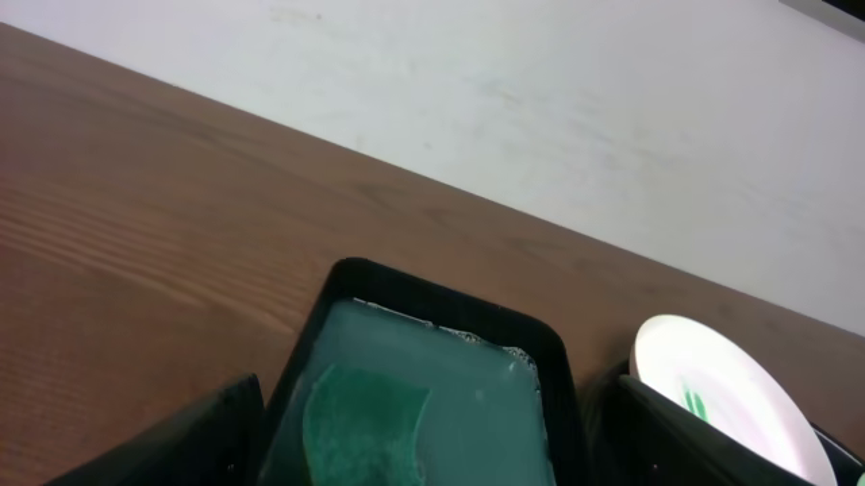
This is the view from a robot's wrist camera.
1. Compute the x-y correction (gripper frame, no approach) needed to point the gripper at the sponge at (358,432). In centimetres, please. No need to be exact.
4 to the left and 13 down
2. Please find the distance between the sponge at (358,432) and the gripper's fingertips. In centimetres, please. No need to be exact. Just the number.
17
